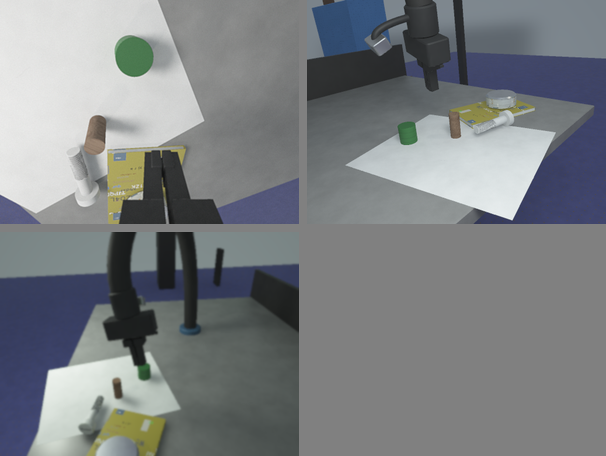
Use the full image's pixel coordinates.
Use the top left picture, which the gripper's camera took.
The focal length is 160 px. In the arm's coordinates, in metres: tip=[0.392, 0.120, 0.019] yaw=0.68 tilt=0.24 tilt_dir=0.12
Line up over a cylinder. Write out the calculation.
Cylinder: pixel (96, 135)
Going straight down, the gripper lands at: (141, 109)
Offset right in the picture ≈ -0.063 m
Offset up in the picture ≈ -0.002 m
Picture right, in the arm's axes = (cos(yaw), sin(yaw)) = (cos(0.68), sin(0.68)) = (0.778, 0.629)
Picture up, in the arm's axes = (-sin(yaw), cos(yaw)) = (-0.629, 0.778)
Move = offset right × picture right + offset up × picture up = -0.063 × (0.778, 0.629) + (-0.002) × (-0.629, 0.778) = (-0.048, -0.041) m
Goal = tip + move = (0.392, 0.120) + (-0.048, -0.041) = (0.344, 0.079) m
Length of the move = √((-0.048)² + (-0.041)²) = 0.063 m
Already lined up (within 0.02 m)? 0.063 ≥ 0.02, so no
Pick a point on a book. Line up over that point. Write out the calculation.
Book: pixel (129, 175)
Going straight down, the gripper lands at: (141, 109)
Offset right in the picture ≈ -0.028 m
Offset up in the picture ≈ -0.122 m
Picture right, in the arm's axes = (cos(yaw), sin(yaw)) = (cos(0.68), sin(0.68)) = (0.778, 0.629)
Picture up, in the arm's axes = (-sin(yaw), cos(yaw)) = (-0.629, 0.778)
Move = offset right × picture right + offset up × picture up = -0.028 × (0.778, 0.629) + (-0.122) × (-0.629, 0.778) = (0.055, -0.113) m
Goal = tip + move = (0.392, 0.120) + (0.055, -0.113) = (0.447, 0.007) m
Length of the move = √(0.055² + (-0.113)²) = 0.126 m
Already lined up (within 0.02 m)? 0.126 ≥ 0.02, so no
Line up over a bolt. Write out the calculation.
Bolt: pixel (82, 178)
Going straight down, the gripper lands at: (141, 109)
Offset right in the picture ≈ -0.099 m
Offset up in the picture ≈ -0.094 m
Picture right, in the arm's axes = (cos(yaw), sin(yaw)) = (cos(0.68), sin(0.68)) = (0.778, 0.629)
Picture up, in the arm's axes = (-sin(yaw), cos(yaw)) = (-0.629, 0.778)
Move = offset right × picture right + offset up × picture up = -0.099 × (0.778, 0.629) + (-0.094) × (-0.629, 0.778) = (-0.018, -0.135) m
Goal = tip + move = (0.392, 0.120) + (-0.018, -0.135) = (0.374, -0.015) m
Length of the move = √((-0.018)² + (-0.135)²) = 0.136 m
Already lined up (within 0.02 m)? 0.136 ≥ 0.02, so no
